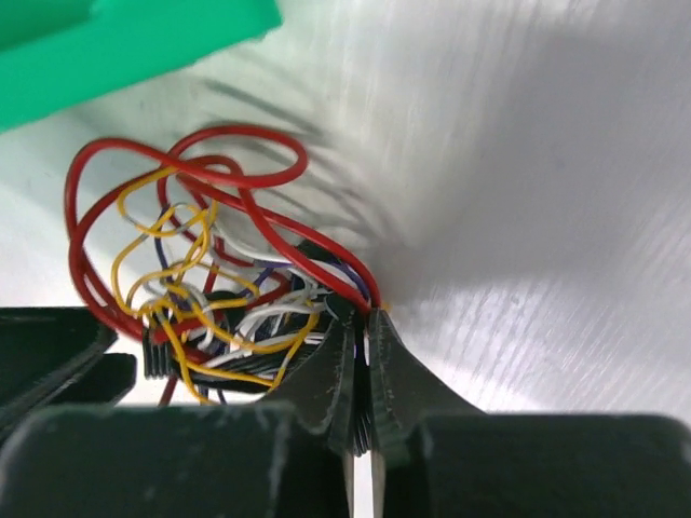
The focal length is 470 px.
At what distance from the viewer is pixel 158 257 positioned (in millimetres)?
210

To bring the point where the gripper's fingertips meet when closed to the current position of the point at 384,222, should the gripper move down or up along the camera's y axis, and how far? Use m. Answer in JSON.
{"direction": "up", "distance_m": 0.030}

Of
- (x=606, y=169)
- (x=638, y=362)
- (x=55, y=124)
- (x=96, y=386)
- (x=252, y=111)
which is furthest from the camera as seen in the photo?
(x=55, y=124)

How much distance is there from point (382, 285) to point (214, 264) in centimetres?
6.3

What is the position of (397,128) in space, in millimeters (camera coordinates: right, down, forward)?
(13, -33, 118)

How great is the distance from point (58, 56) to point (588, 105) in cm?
9.8

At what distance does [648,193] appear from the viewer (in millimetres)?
96

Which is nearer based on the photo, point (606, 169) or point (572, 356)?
point (606, 169)

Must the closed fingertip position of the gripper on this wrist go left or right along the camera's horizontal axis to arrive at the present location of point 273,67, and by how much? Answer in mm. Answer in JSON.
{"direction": "left", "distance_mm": 25}

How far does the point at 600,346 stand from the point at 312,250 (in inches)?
3.46

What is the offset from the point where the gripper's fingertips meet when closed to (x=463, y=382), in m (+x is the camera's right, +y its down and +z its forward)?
(0.035, 0.023, 0.009)

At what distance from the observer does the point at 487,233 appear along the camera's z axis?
0.122m

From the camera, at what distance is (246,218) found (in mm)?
163

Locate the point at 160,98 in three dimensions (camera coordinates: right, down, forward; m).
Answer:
(-0.061, -0.053, 0.157)

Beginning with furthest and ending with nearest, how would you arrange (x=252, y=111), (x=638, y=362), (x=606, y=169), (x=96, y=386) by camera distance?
(x=96, y=386)
(x=252, y=111)
(x=638, y=362)
(x=606, y=169)

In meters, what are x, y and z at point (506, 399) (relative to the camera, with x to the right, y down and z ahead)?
(0.054, 0.047, 0.152)

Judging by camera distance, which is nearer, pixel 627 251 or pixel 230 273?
pixel 627 251

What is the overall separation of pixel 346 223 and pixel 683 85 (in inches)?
3.58

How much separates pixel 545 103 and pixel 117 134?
15.4 centimetres

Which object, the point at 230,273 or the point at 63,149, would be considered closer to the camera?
the point at 230,273

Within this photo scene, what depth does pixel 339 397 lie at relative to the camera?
79 millimetres

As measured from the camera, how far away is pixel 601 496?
0.094ft

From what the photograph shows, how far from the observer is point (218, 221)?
16.7cm

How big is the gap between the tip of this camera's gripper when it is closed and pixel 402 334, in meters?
0.019

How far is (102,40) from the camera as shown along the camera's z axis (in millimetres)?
79

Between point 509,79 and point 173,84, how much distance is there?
0.345ft

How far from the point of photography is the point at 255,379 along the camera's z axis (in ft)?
0.481
